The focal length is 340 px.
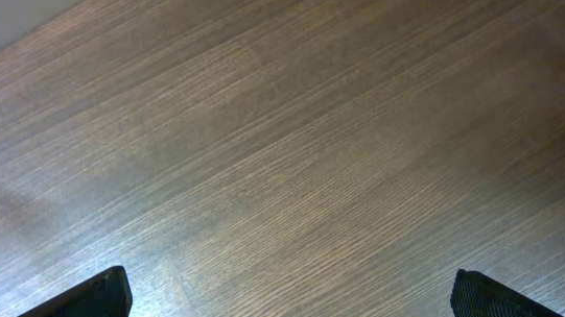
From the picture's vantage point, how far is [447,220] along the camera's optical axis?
11.46 inches

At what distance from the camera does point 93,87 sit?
0.353 meters

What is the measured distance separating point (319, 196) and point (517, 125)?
19.5 centimetres

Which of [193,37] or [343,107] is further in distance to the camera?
[193,37]

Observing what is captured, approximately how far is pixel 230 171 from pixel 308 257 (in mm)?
106

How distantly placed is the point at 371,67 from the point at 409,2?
8.1cm

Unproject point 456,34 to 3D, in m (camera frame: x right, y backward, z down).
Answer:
(0.171, -0.322, -0.121)

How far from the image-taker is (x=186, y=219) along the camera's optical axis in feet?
1.040

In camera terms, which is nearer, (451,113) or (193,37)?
(451,113)

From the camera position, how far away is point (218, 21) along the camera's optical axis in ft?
1.155

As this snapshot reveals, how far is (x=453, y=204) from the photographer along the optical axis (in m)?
0.293

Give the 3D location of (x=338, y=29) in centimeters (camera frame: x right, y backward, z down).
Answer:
(5.7, -33.6, -12.9)

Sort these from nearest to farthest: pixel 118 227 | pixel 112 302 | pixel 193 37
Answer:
1. pixel 112 302
2. pixel 118 227
3. pixel 193 37

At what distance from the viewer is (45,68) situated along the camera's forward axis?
0.364 metres

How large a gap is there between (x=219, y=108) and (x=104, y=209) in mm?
144

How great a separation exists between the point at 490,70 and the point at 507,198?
0.401 ft

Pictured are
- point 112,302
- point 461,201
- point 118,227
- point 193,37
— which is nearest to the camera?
point 112,302

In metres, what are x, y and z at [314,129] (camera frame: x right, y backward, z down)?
(0.031, -0.319, -0.027)

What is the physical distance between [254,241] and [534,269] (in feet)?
0.798

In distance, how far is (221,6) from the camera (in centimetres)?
35.5

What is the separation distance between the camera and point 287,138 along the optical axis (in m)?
0.321

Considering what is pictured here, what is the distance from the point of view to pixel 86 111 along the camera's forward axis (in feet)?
1.145

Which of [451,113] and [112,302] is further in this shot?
[451,113]
